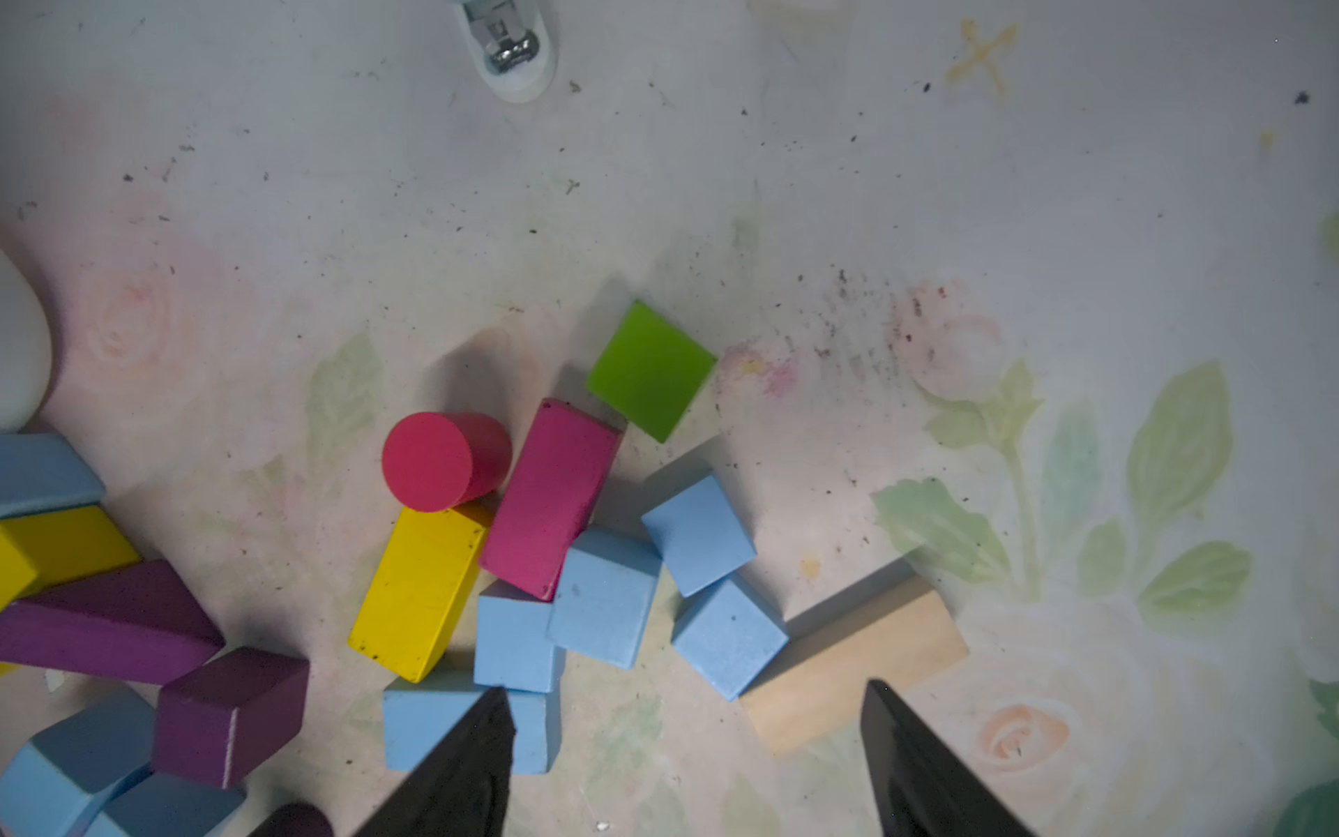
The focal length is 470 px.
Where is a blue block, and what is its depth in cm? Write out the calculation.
Position in the image: (732, 637)
Endpoints: (694, 668), (763, 599)
Apparent size = √((763 - 694)² + (668 - 599)²) = 98 px
Actual size ≈ 3.2 cm
Depth = focal length × actual size / apparent size = 470 × 3.2 / 98 = 15.3 cm
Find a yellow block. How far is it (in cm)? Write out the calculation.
Position in the image: (425, 577)
Endpoints: (379, 566), (465, 602)
Apparent size = √((465 - 379)² + (602 - 566)²) = 93 px
Actual size ≈ 3.2 cm
Depth = focal length × actual size / apparent size = 470 × 3.2 / 93 = 16.2 cm
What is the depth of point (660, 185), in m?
0.169
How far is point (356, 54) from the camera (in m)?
0.174
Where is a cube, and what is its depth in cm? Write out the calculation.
Position in the image: (694, 527)
Endpoints: (676, 495), (722, 577)
Apparent size = √((722 - 676)² + (577 - 495)²) = 94 px
Actual size ≈ 3.0 cm
Depth = focal length × actual size / apparent size = 470 × 3.0 / 94 = 15.0 cm
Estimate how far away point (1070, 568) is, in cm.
16.5
